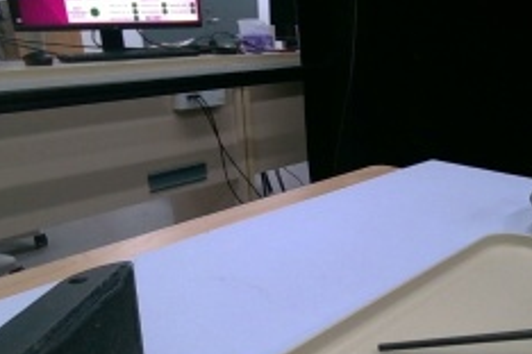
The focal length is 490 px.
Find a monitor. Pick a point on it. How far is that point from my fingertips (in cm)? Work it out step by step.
Where the fingertips would meet: pixel (358, 280), depth ≈ 11.2 cm
Monitor: pixel (110, 7), depth ≈ 149.6 cm
Ahead = object depth - fingertip depth = 149.6 - 11.2 = 138.4 cm
Right of the fingertips ≈ -62.6 cm
Down from the fingertips ≈ -75.2 cm
Total distance = √(ahead² + right² + down²) = √(138.4² + (-62.6)² + (-75.2)²) = 169.5 cm
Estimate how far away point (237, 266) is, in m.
0.41
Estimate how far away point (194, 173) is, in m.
1.56
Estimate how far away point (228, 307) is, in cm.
35.3
